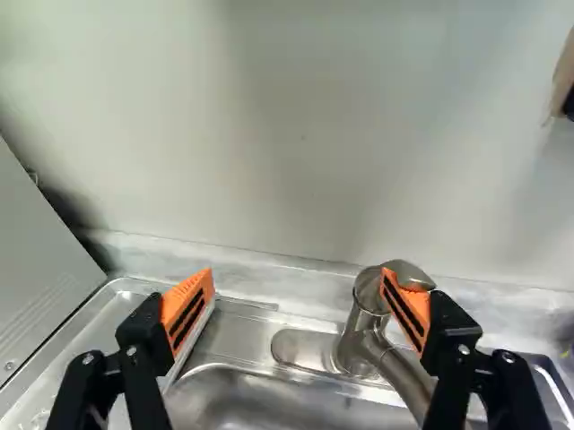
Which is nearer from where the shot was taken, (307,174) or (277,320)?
(307,174)

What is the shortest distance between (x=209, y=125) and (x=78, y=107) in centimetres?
18.0

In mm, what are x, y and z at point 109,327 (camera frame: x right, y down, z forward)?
(-318, 179, 356)

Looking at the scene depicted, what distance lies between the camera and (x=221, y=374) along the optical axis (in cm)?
31.0

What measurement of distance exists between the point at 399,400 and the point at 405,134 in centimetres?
33.0

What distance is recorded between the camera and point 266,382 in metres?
0.298

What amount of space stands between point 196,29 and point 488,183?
1.113 feet

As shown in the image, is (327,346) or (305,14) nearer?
(305,14)

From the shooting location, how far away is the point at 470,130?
0.204 metres

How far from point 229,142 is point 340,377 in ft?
1.136

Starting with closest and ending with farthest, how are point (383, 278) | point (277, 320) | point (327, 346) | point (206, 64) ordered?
point (383, 278) < point (206, 64) < point (327, 346) < point (277, 320)

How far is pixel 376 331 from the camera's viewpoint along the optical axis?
0.227m

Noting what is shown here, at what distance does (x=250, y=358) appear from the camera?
0.317 metres

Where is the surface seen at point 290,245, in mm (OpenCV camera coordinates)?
(-8, 35, 347)

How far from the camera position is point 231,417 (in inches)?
11.22

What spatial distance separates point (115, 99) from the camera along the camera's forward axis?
9.87 inches

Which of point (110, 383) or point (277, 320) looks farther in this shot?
point (277, 320)

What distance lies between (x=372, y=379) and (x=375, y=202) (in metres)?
0.241

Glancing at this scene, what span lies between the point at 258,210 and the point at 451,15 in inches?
10.93

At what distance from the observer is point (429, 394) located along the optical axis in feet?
0.469

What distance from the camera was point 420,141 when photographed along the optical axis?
0.723 ft

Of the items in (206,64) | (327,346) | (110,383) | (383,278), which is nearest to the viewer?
(110,383)

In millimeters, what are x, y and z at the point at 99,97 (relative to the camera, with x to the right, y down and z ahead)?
(-239, -155, 252)
